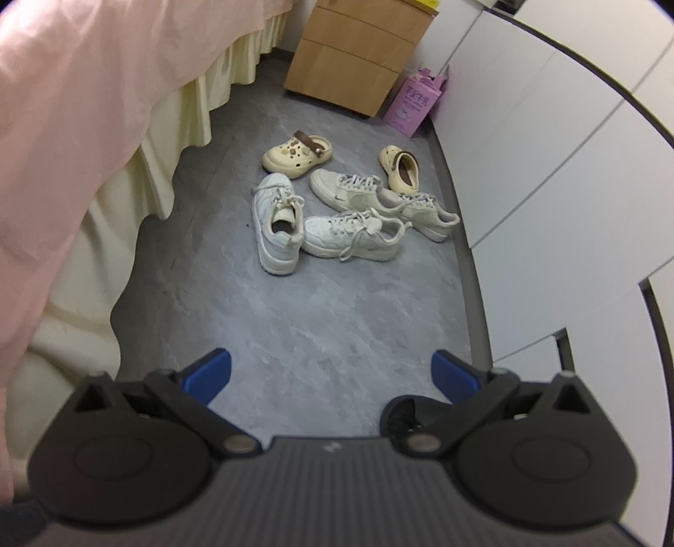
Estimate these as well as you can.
- What's the distance to point (447, 195) from the camera position, in cm?
- Around 109.2 cm.
- What's the distance to point (200, 91) from the camera position, in cm?
- Around 47.6 cm.
- What's the distance to point (409, 336) from the camera position, in cm?
- Around 75.1 cm.
- What's the distance to point (239, 378) from the camera position, in cm?
- Around 55.5 cm.
- What's the distance to point (95, 298) from the camera position, in cm?
- Around 32.8 cm.
